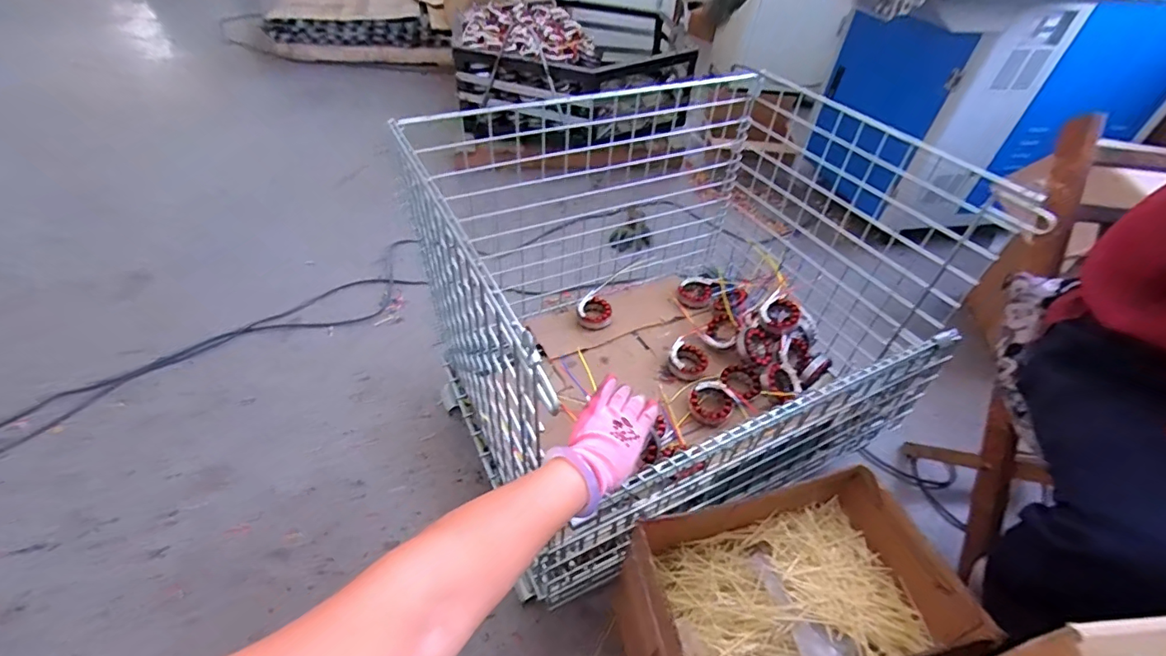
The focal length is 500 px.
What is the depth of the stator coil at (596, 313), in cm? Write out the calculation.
Opposite edges: (576, 313), (612, 313)
True span ≈ 8.7 cm
Span in pixels = 612 - 576 = 36 px
Depth = focal length * true span / span in pixels = 500 * 8.7 / 36 = 120.8 cm
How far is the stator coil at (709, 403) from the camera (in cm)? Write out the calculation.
Opposite edges: (688, 403), (736, 403)
True span ≈ 9.8 cm
Span in pixels = 736 - 688 = 48 px
Depth = focal length * true span / span in pixels = 500 * 9.8 / 48 = 102.1 cm
